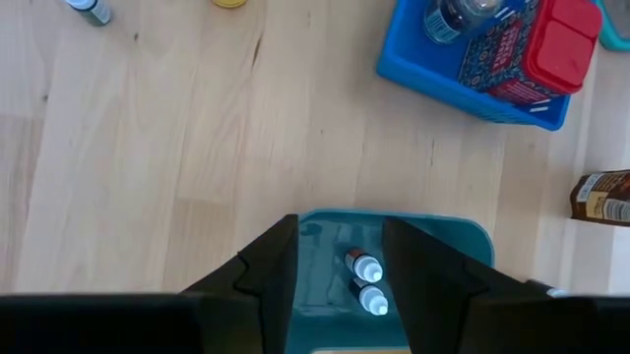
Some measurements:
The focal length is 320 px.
- the tiny white-capped bottle at (361, 264) distance to camera: 9in.
- tool tip to the blue tray at (436, 60) along axis: 8in.
- the tiny white-capped bottle at (361, 264) lateral displacement from the jaws: 1in right.
- the blue tray at (436, 60) up/down offset (gripper frame): 2in up.
- the tiny white-capped bottle at (361, 264) vertical offset from gripper line, tool frame: 3in down.
